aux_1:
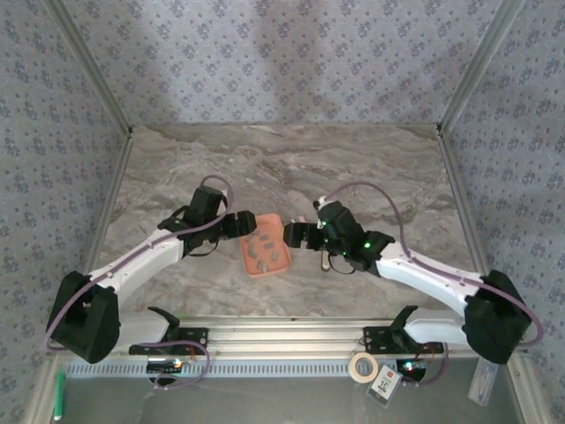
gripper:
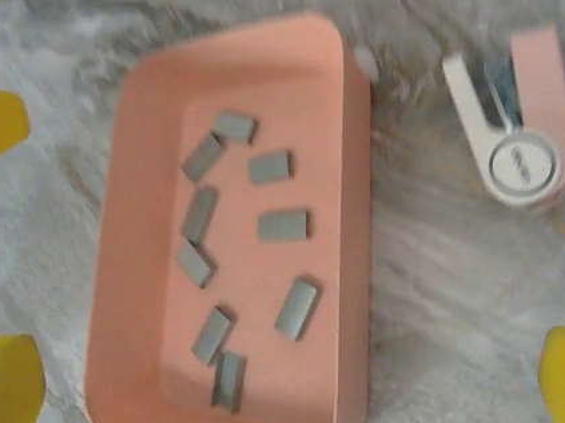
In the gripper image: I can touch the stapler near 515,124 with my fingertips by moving 80 mm to the right, 5 mm up and 102 mm forward.
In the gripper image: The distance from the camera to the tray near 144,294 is 273 mm.
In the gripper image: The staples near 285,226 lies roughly 154 mm from the fingertips.
